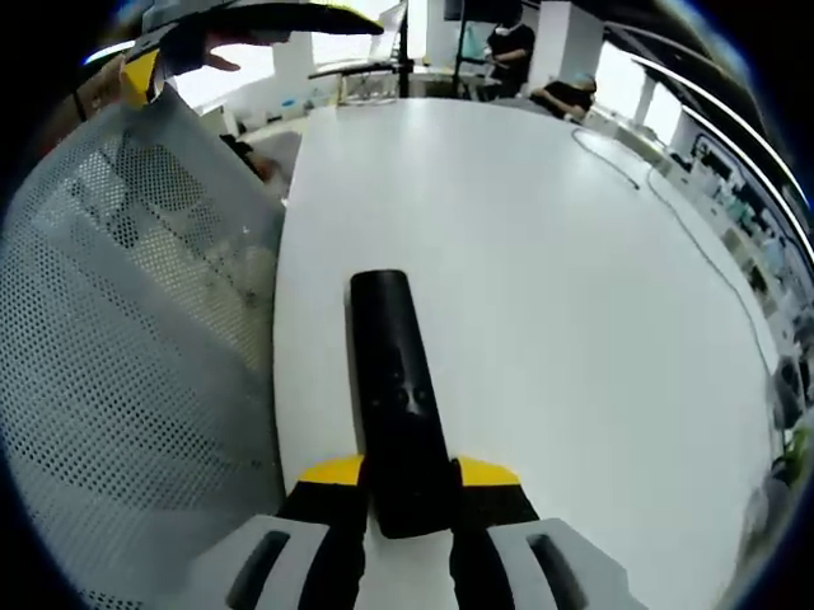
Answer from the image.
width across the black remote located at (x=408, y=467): 35 millimeters
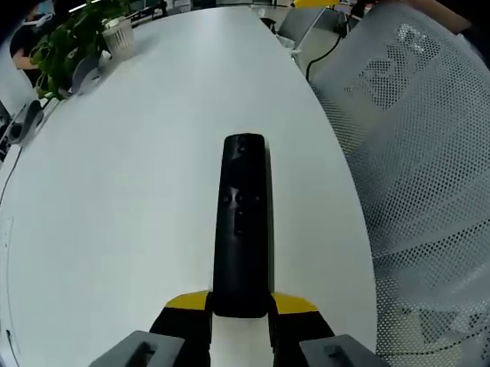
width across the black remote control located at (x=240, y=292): 34 millimeters
